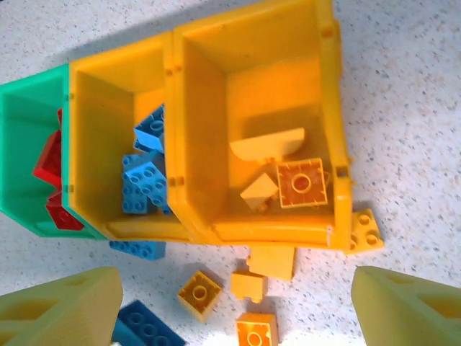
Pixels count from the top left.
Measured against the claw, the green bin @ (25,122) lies left.
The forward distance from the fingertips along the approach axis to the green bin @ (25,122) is 259 millimeters.
